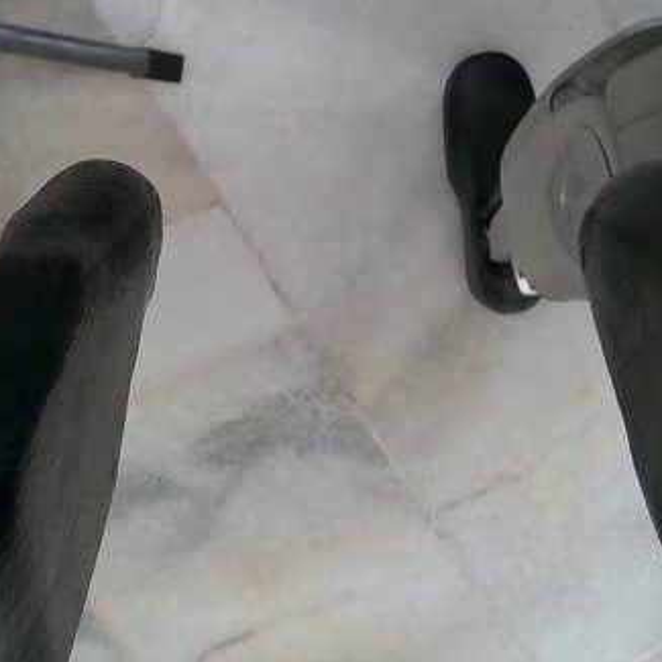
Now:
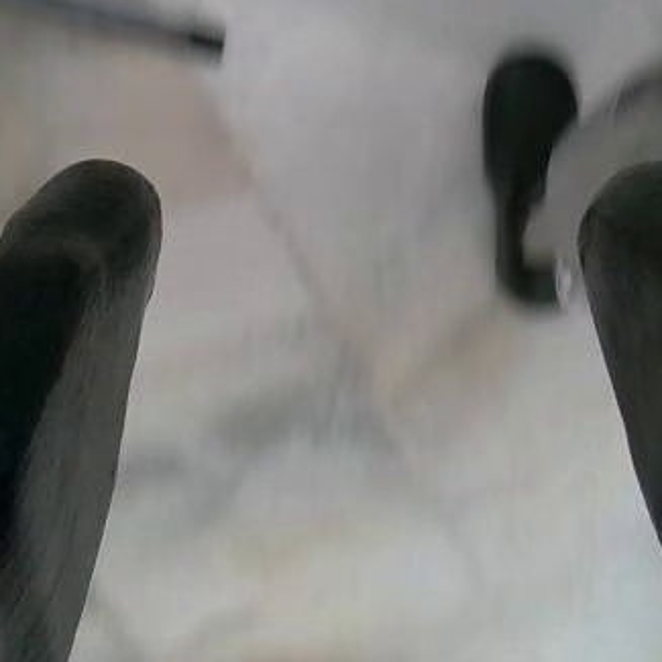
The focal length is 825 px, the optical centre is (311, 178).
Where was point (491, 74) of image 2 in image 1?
[449, 79]
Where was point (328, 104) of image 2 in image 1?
[290, 119]
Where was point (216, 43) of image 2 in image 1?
[176, 64]
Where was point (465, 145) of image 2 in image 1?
[428, 151]
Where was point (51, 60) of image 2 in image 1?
[13, 92]
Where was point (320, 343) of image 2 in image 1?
[298, 356]
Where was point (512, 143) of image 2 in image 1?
[473, 146]
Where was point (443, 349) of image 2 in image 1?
[420, 354]
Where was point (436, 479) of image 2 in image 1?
[423, 484]
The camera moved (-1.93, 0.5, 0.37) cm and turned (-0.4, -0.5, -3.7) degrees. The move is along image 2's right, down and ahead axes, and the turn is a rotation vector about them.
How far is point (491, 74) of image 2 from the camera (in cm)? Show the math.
In image 1: (449, 79)
Lens distortion: small
With the camera's turn undone = (449, 79) rotated by (0.4, 0.5, 3.7) degrees = (463, 82)
Disparity in x = 463 − 491 = -28 px
Pixels from centre = 463 − 311 = 152 px
Depth = (focal length × move right − pixels from centre × move ahead) ÷ disparity = (825 × (-1.93) − 152 × 0.37) ÷ (-28) = (-1592.25 − 56.24) ÷ (-28) = -1648.49 ÷ (-28) = 58.9 cm
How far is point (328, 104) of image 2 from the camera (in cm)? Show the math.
In image 1: (290, 119)
Lens distortion: small
With the camera's turn undone = (290, 119) rotated by (0.4, 0.5, 3.7) degrees = (301, 112)
Disparity in x = 301 − 328 = -27 px
Pixels from centre = 301 − 311 = -10 px
Depth = (focal length × move right − pixels from centre × move ahead) ÷ disparity = (825 × (-1.93) − (-10) × 0.37) ÷ (-27) = (-1592.25 − (-3.7)) ÷ (-27) = -1588.55 ÷ (-27) = 58.8 cm
